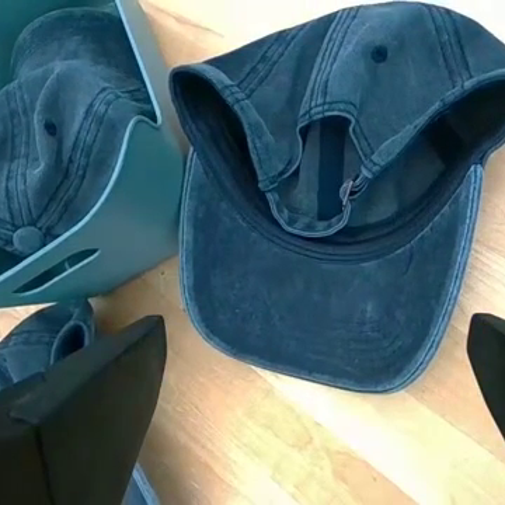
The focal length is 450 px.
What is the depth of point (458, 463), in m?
0.247
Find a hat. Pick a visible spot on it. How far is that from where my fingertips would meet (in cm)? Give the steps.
Where the fingertips would meet: at (315, 332), depth: about 10.9 cm
Hat: at (348, 118), depth: about 26.7 cm
Forward = object depth - fingertip depth = 26.7 - 10.9 = 15.8 cm
Right of the fingertips: about 3.5 cm
Down from the fingertips: about -9.9 cm
Straight-line distance = sqrt(forward^2 + right^2 + down^2) = sqrt(15.8^2 + 3.5^2 + (-9.9)^2) = 19.0 cm
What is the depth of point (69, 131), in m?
0.285
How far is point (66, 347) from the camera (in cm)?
28.9
